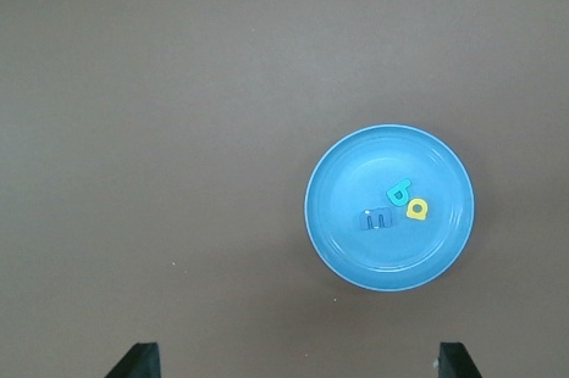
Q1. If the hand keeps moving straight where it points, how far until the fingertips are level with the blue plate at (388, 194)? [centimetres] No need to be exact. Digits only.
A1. 40

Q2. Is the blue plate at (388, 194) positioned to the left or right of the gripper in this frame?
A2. right

